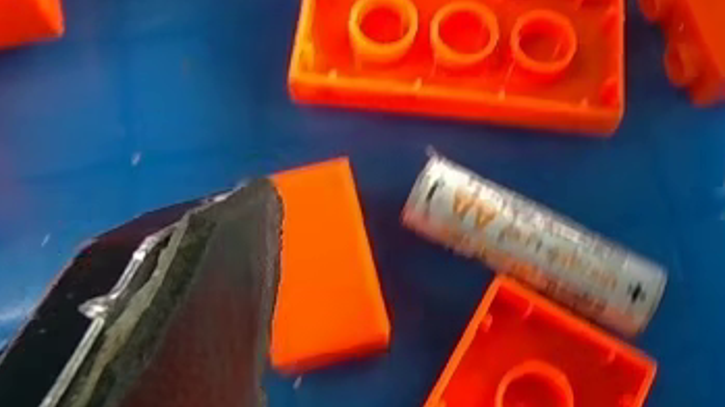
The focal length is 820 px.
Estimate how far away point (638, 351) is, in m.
0.148
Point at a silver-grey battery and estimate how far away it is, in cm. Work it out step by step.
Pixel: (455, 208)
Opposite edges: (414, 187), (657, 307)
Apparent size = √((657 − 414)² + (307 − 187)²) = 271 px
Real size ≈ 4.6 cm
Depth = focal length × real size / apparent size = 820 × 4.6 / 271 = 13.9 cm
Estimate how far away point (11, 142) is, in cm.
14.5
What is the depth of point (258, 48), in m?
0.158
